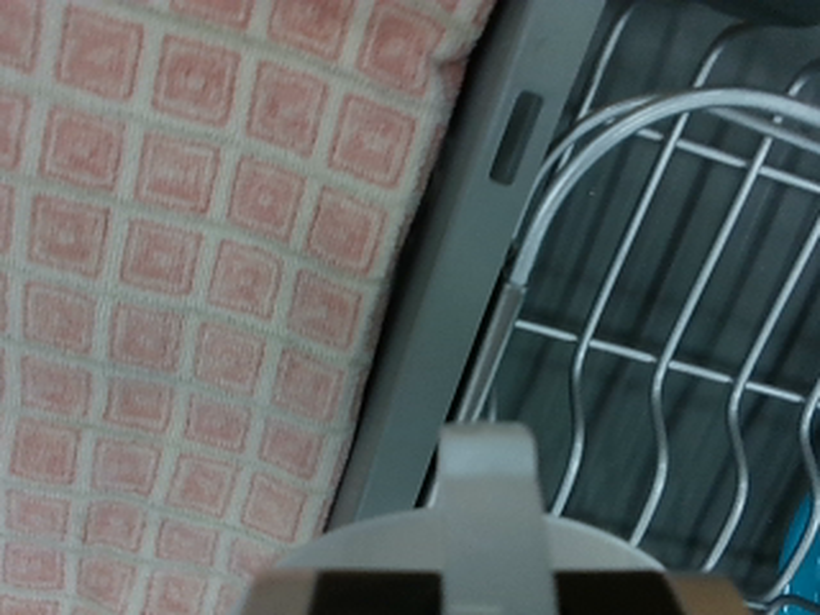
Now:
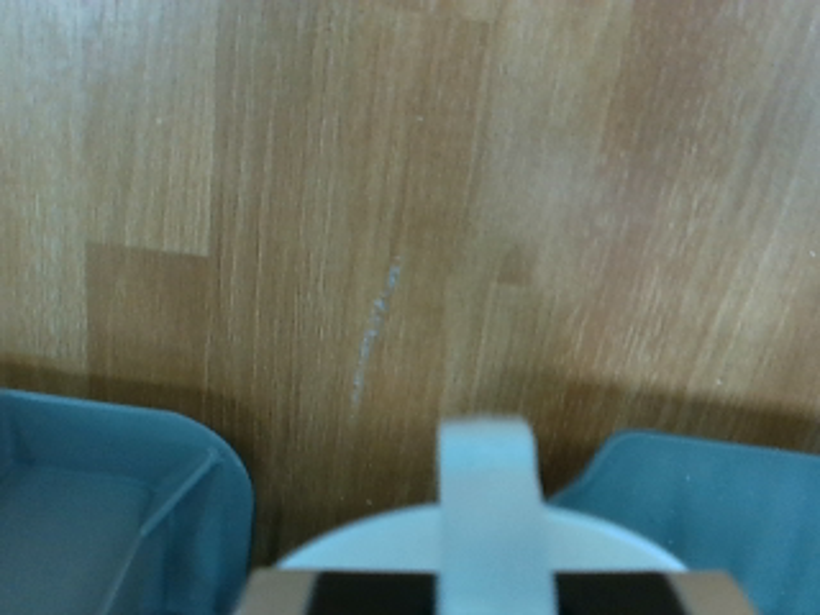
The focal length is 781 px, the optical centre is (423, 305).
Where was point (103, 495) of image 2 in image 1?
out of view
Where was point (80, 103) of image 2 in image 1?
out of view
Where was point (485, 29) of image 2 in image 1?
out of view
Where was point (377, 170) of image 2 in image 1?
out of view
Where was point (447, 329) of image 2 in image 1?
out of view
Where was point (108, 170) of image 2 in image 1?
out of view
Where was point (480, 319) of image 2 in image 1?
out of view
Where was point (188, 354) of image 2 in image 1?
out of view
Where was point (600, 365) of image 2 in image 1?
out of view
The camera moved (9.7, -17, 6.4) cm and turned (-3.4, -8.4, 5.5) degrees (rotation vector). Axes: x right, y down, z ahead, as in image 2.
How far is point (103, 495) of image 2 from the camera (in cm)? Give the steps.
Match in image 1: out of view, so can't triangulate
Depth ≈ 17.8 cm
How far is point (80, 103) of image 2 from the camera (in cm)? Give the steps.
Match in image 1: out of view, so can't triangulate
Depth ≈ 16.5 cm
